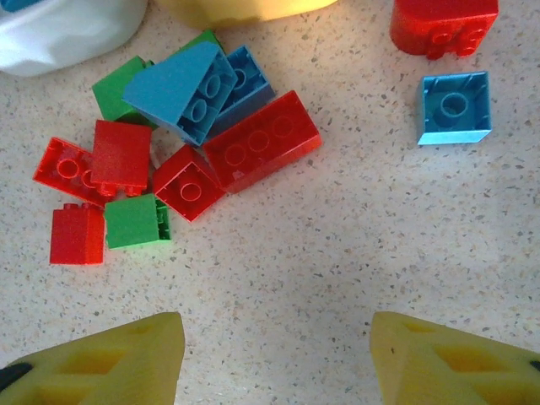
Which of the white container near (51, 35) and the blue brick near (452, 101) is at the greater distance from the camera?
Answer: the white container
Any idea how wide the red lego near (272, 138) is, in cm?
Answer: 3.5 cm
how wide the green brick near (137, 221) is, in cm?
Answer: 4.0 cm
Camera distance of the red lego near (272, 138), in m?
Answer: 0.189 m
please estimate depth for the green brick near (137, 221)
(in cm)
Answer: 21.2 cm
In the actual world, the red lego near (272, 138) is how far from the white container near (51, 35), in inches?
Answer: 6.3 in
